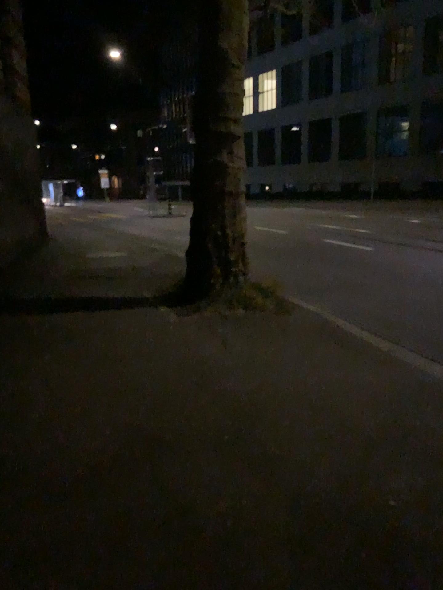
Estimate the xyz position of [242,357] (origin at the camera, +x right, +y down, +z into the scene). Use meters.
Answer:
(0.20, 0.63, 4.53)

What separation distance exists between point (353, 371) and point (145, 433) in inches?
78.3

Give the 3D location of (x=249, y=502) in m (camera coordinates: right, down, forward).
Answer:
(0.14, 1.05, 2.42)

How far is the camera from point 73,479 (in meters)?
2.60

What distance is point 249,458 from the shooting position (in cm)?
284

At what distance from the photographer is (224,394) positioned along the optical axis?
3732 millimetres

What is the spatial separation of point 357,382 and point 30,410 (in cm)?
250

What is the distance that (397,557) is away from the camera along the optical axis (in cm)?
207

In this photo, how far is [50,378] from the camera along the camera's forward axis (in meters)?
3.99

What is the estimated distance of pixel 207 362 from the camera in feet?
14.4

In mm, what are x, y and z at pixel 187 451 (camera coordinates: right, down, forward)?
(-198, 960, 2904)

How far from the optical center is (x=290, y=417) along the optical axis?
11.1 feet

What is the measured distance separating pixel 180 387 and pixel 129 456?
41.0 inches

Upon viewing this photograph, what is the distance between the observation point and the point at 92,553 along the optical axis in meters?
2.07

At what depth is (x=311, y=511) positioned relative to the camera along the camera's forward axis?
236cm

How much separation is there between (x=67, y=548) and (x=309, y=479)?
125 cm

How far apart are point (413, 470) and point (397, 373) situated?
160 centimetres
